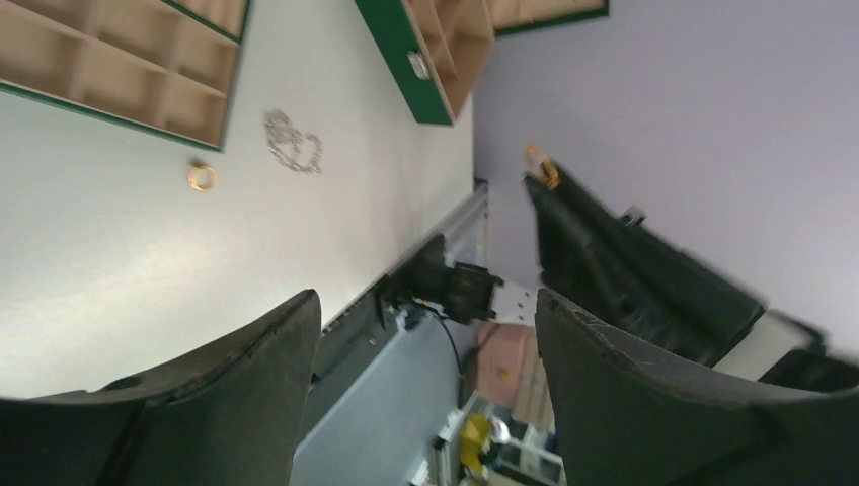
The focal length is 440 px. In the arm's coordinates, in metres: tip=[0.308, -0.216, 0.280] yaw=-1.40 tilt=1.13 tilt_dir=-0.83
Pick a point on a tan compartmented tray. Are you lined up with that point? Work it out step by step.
Tan compartmented tray: pixel (121, 58)
Spot straight below the gripper: (57, 198)
Offset right in the picture: about 0.050 m
Offset up in the picture: about 0.084 m
Picture right, in the arm's axes = (cos(yaw), sin(yaw)) = (cos(-1.40), sin(-1.40)) = (0.170, -0.985)
Picture up, in the arm's axes = (-sin(yaw), cos(yaw)) = (0.985, 0.170)
Move = offset right * picture right + offset up * picture up = 0.050 * (0.170, -0.985) + 0.084 * (0.985, 0.170) = (0.091, -0.035) m
Target = tip + move = (0.308, -0.216) + (0.091, -0.035) = (0.399, -0.251) m
Length of the move = sqrt(0.091^2 + (-0.035)^2) = 0.097 m
Lined up (within 0.02 m)? 0.097 >= 0.02, so no
